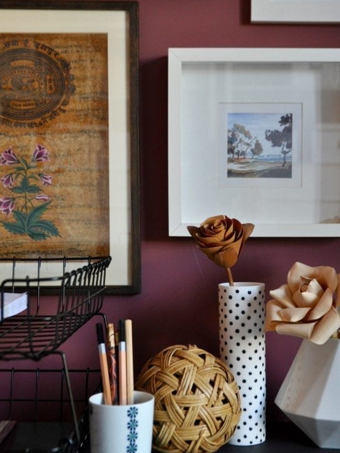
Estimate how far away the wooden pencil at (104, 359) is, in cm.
66.0
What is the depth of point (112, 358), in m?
0.673
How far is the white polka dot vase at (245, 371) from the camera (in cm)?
76.8
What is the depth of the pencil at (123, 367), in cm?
66.4
